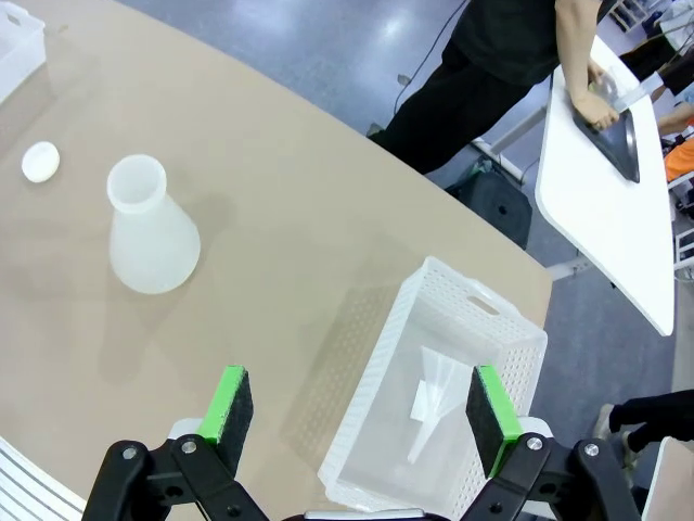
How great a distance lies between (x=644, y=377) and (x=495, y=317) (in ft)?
8.010

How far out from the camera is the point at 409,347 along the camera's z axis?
487 mm

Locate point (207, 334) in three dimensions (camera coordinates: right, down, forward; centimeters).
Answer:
(-15.6, 7.4, 40.3)

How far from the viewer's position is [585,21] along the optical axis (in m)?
0.593

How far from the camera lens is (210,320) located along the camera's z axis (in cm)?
40.9

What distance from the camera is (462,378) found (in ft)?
1.648

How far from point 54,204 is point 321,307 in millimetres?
355

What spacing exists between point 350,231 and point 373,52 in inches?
68.75

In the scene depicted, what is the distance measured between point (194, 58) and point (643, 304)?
3.434 feet

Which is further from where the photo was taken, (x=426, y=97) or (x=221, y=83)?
(x=426, y=97)

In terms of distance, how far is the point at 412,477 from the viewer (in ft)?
1.429

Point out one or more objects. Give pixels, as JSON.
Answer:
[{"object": "clear funnel", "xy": [428, 407]}]

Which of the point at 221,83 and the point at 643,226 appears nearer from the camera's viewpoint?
the point at 221,83

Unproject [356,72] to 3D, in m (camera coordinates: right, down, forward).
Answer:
(0.024, -0.958, 1.776)

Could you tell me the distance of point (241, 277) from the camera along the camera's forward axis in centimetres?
43.6

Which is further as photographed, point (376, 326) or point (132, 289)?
point (376, 326)

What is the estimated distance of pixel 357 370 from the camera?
454 mm

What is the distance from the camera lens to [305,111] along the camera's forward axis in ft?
1.753
